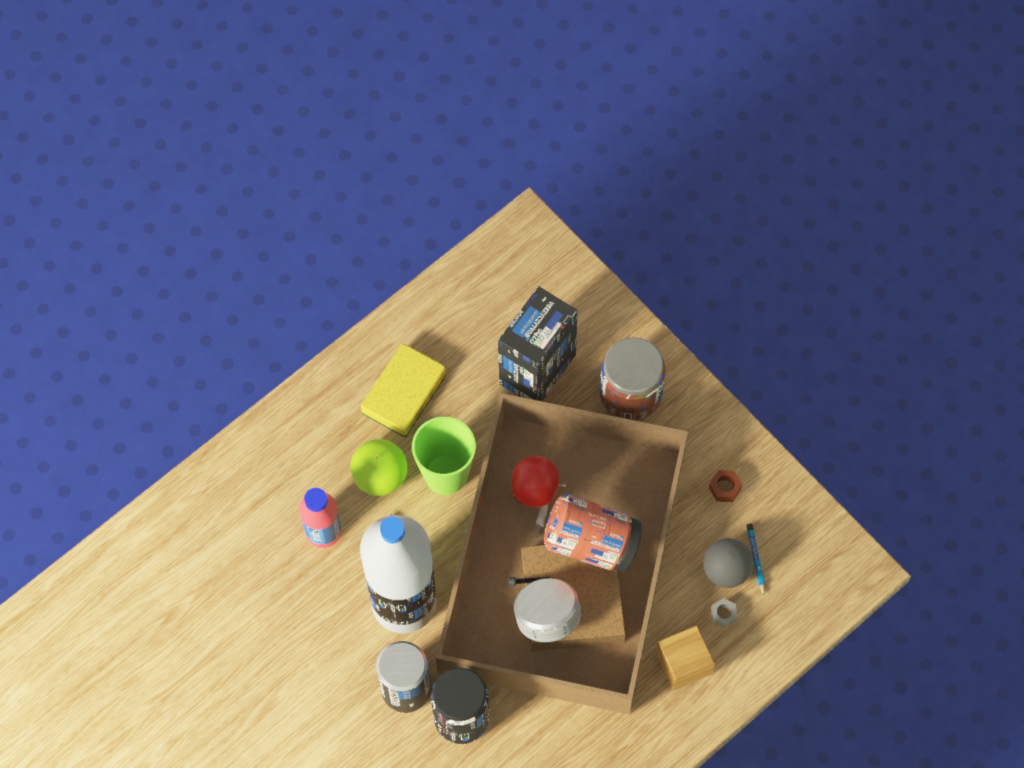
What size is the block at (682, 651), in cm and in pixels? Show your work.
Actual span: about 6.5 cm
Endpoints: (675, 634), (694, 680)
Apparent span = sqrt((694 - 675)^2 + (680 - 634)^2) = 50 px
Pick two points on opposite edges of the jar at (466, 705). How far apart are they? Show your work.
Actual span: about 7.1 cm
Endpoints: (432, 707), (488, 704)
Apparent span = sqrt((488 - 432)^2 + (707 - 704)^2) = 56 px
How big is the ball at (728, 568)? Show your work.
Actual span: about 6.5 cm
Endpoints: (728, 538), (728, 587)
Apparent span = 587 - 538 = 49 px
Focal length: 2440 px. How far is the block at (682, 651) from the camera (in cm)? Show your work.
Distance = focal length * actual span / apparent span = 2440 * 6.5 / 50 = 317.2 cm
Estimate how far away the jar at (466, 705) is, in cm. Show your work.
Distance = focal length * actual span / apparent span = 2440 * 7.1 / 56 = 309.4 cm
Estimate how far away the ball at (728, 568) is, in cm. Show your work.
Distance = focal length * actual span / apparent span = 2440 * 6.5 / 49 = 323.7 cm
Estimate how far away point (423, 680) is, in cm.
311.9
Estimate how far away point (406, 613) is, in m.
3.174
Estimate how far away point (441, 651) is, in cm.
317.2
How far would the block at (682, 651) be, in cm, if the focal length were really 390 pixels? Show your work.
Distance = focal length * actual span / apparent span = 390 * 6.5 / 50 = 50.7 cm
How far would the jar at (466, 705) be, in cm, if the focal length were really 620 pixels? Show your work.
Distance = focal length * actual span / apparent span = 620 * 7.1 / 56 = 78.6 cm
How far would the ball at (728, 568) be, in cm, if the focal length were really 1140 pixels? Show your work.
Distance = focal length * actual span / apparent span = 1140 * 6.5 / 49 = 151.2 cm
